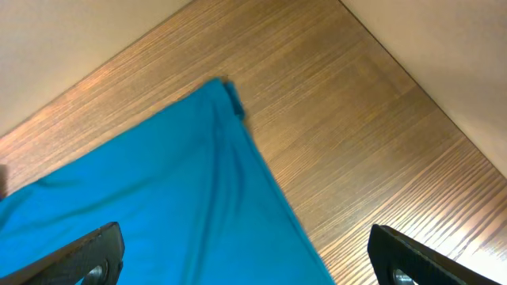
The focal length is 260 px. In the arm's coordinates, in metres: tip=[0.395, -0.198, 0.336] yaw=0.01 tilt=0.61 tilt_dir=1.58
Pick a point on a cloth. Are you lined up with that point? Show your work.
Cloth: pixel (177, 180)
Where the gripper would land if lowered straight down: (252, 198)
Offset right in the image ≈ -0.131 m
Offset up in the image ≈ 0.028 m
Image right, in the arm's axes = (cos(yaw), sin(yaw)) = (cos(0.01), sin(0.01)) = (1.000, 0.010)
Image up, in the arm's axes = (-sin(yaw), cos(yaw)) = (-0.010, 1.000)
Move = offset right × image right + offset up × image up = -0.131 × (1.000, 0.010) + 0.028 × (-0.010, 1.000) = (-0.131, 0.027) m
Target = tip + move = (0.395, -0.198) + (-0.131, 0.027) = (0.264, -0.171) m
Distance to move = √((-0.131)² + 0.027²) = 0.134 m
Lined up (within 0.02 m)? 0.134 ≥ 0.02, so no
